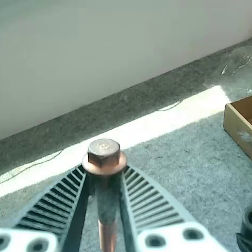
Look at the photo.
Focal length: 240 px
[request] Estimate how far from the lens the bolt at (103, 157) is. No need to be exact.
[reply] Close to 102 millimetres.
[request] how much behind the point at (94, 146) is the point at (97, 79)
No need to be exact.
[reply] The point at (97, 79) sits 385 millimetres further back.
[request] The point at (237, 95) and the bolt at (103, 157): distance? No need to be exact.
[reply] Best guess: 401 millimetres.
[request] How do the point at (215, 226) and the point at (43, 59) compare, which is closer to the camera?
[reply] The point at (215, 226), by the look of it.
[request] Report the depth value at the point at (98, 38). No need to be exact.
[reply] Approximately 440 millimetres.
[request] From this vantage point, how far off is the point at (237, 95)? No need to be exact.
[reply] Maybe 439 millimetres.
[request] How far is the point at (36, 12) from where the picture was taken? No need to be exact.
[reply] Roughly 378 millimetres.
